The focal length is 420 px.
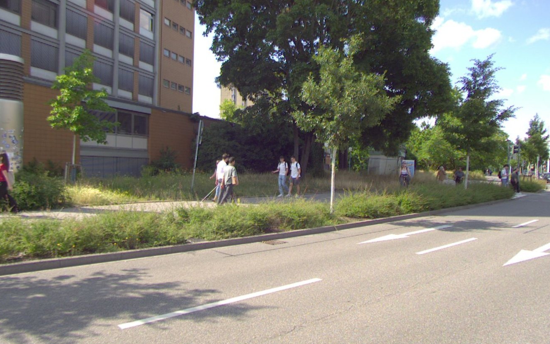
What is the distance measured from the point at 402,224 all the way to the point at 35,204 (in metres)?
10.5

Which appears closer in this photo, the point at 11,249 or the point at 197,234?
the point at 11,249

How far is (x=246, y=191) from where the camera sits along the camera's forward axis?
18.6 meters

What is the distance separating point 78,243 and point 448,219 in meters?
11.1

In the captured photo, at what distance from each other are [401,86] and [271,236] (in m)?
17.9

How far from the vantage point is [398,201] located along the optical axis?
15.2 meters

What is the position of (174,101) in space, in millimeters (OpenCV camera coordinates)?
(-12730, -8449, 51577)

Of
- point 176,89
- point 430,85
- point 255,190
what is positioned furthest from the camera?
point 176,89

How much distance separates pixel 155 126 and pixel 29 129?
941 centimetres

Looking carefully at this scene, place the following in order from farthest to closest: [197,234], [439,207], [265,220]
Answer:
[439,207], [265,220], [197,234]

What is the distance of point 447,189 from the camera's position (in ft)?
60.3

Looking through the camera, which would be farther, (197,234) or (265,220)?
(265,220)

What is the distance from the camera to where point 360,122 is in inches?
502

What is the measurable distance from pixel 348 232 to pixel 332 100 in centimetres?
352

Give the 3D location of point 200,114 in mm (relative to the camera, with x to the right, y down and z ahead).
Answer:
(-6395, -4753, 35086)

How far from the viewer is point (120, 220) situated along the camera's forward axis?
25.8 ft

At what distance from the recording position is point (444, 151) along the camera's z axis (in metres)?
57.1

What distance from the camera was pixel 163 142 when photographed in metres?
28.7

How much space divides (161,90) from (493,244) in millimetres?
45204

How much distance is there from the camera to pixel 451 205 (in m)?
17.6

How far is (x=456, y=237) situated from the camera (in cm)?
1017

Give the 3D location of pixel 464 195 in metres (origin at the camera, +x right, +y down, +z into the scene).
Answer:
(8.23, 0.98, 18.73)

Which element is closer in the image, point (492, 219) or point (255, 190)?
point (492, 219)
